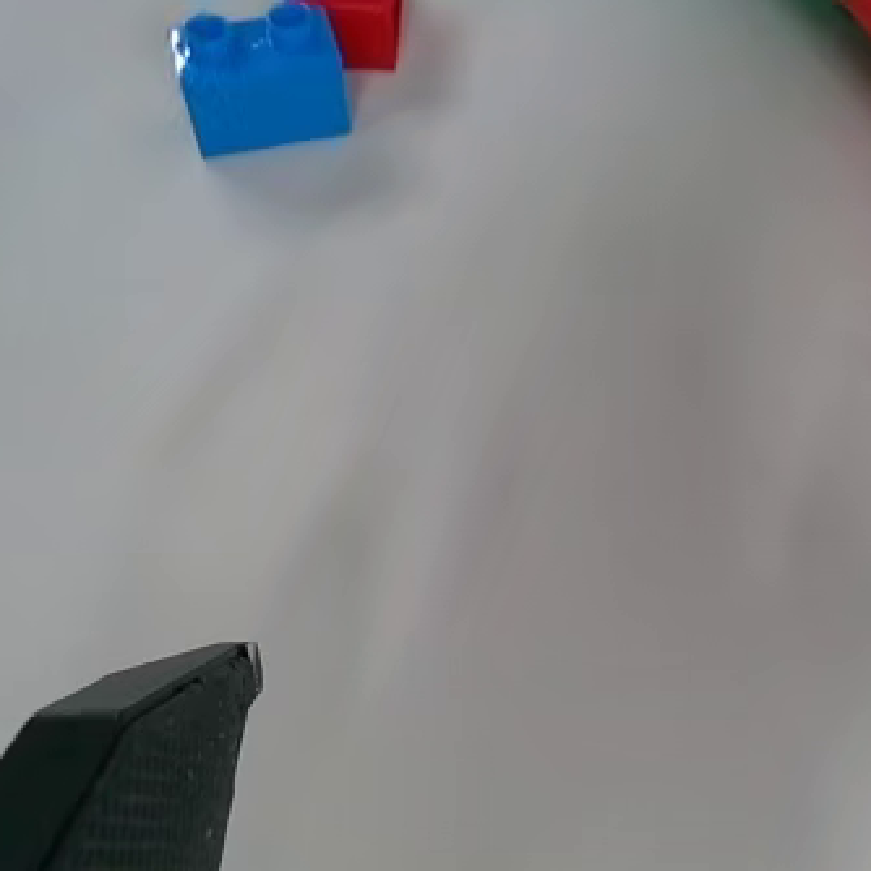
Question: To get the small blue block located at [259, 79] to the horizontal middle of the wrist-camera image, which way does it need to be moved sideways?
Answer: right

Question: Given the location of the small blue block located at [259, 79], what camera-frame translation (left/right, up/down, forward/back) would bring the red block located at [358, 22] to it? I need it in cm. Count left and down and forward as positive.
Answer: (2, 2, -1)

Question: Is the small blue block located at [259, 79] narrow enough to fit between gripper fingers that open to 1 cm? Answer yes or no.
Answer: no

